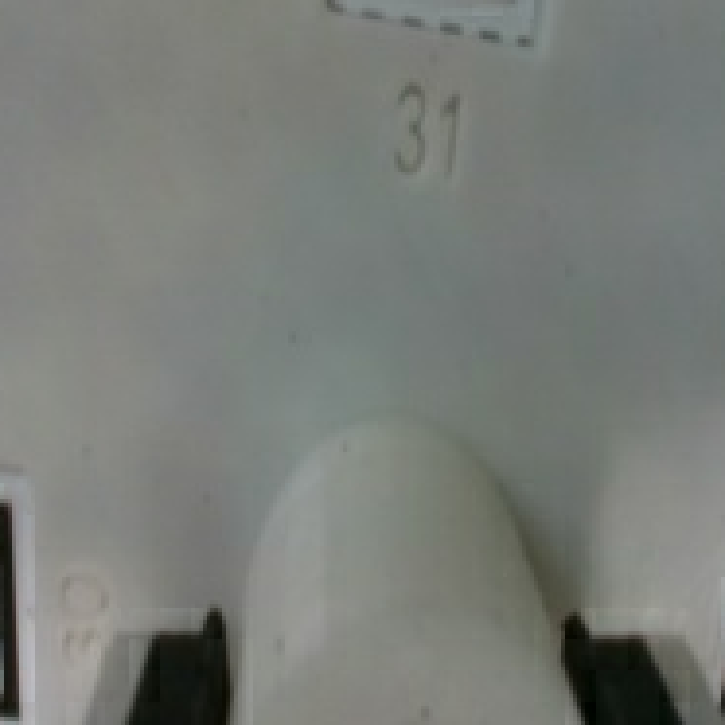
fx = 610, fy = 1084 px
> What's the camera's distance to pixel <181, 617>? Tell me briefly.
Approximately 8.5cm.
> Give the depth of pixel <146, 37> relative to the camera. Tell me briefly.
About 7.1cm from the camera.
> What is the distance between the camera and pixel <9, 305>? Tell me briefly.
Depth: 7.5cm.
> Please report the distance between the lens and pixel <672, 411>. Answer in a sentence.
Its depth is about 8.6cm.
> Depth of pixel <610, 142> from the viewer? Tell me briefly.
Approximately 7.8cm.
> What's the camera depth reading for pixel <1, 555>? Tell me briefly.
8.1cm from the camera.
> how far between pixel <181, 617> and pixel <146, 37>
Tell me briefly.
Roughly 4.3cm.
